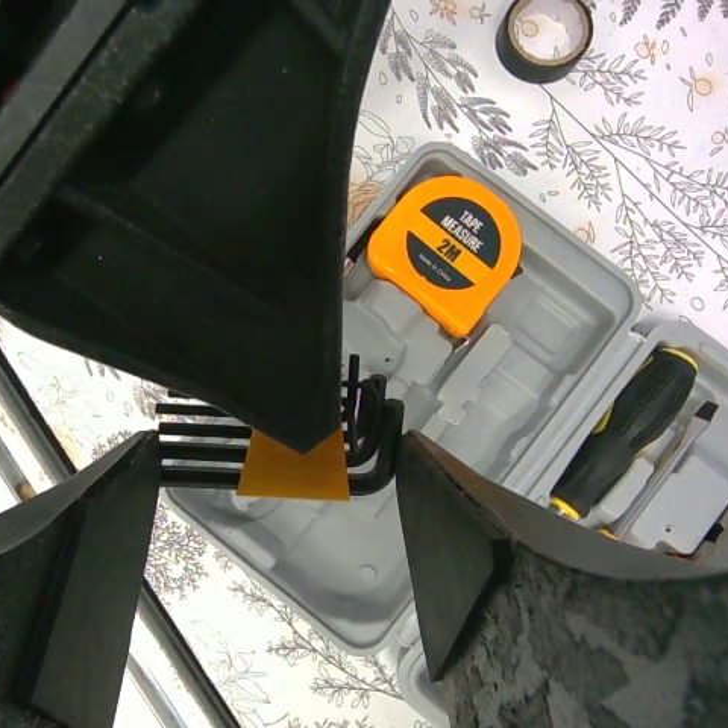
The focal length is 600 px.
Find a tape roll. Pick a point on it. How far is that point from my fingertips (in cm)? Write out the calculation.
Where the fingertips would meet: pixel (277, 445), depth ≈ 14.9 cm
Tape roll: pixel (542, 34), depth ≈ 29.0 cm
Forward = object depth − fingertip depth = 29.0 − 14.9 = 14.1 cm
Right of the fingertips ≈ 13.0 cm
Down from the fingertips ≈ -18.5 cm
Distance = √(forward² + right² + down²) = √(14.1² + 13.0² + (-18.5)²) = 26.6 cm
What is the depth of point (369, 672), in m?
0.266
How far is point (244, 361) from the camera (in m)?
0.113
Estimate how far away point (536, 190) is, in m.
0.284
